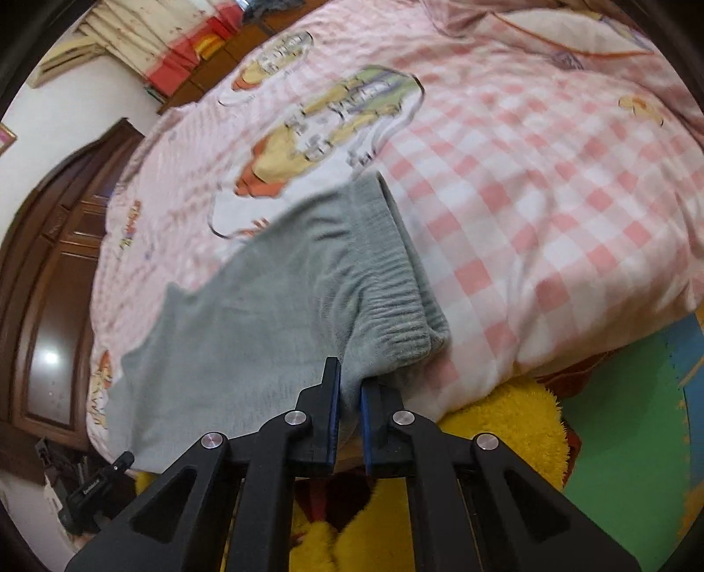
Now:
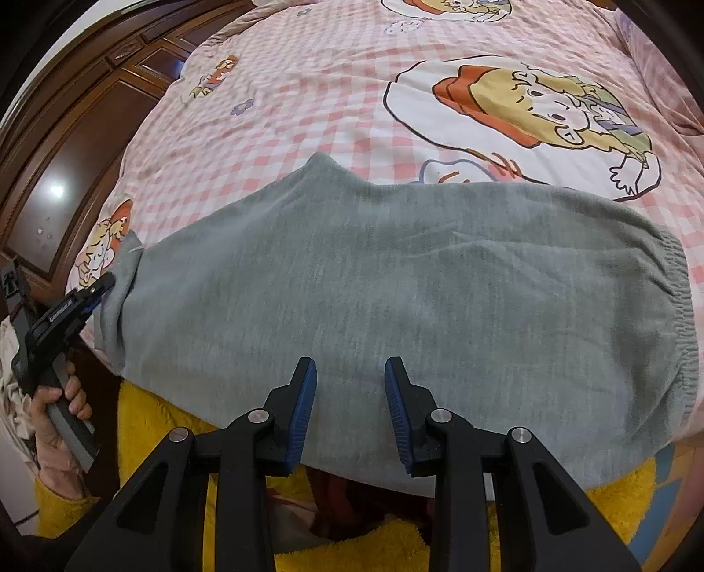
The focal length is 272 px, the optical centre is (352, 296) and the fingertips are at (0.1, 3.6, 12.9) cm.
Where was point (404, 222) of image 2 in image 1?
[202, 309]
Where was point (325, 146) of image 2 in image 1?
[183, 272]
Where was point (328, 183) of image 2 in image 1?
[174, 303]
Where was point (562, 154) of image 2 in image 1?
[305, 178]
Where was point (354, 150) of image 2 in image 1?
[194, 268]
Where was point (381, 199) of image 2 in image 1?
[196, 299]
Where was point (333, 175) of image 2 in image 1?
[176, 296]
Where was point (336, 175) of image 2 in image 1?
[177, 296]
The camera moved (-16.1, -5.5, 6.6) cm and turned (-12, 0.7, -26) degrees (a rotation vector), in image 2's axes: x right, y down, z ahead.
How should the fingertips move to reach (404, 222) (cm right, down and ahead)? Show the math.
In image 1: (202, 309)
Lens distortion: too large to triangulate
Depth ≈ 15.9 cm
Right of the camera ≈ 3.2 cm
Down from the camera ≈ -4.4 cm
Offset = (right, down, depth) - fingertips = (3.2, -4.4, 15.9) - (0.1, 3.6, 12.9) = (3.1, -8.0, 3.0) cm
Would the fingertips close on that exact spot? no
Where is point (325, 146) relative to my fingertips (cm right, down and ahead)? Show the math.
In image 1: (183, 272)
Lens distortion: too large to triangulate
Depth ≈ 23.0 cm
Right of the camera ≈ -2.6 cm
Down from the camera ≈ -14.2 cm
Offset = (right, down, depth) - fingertips = (-2.6, -14.2, 23.0) - (0.1, 3.6, 12.9) = (-2.7, -17.8, 10.1) cm
Would the fingertips close on that exact spot? no
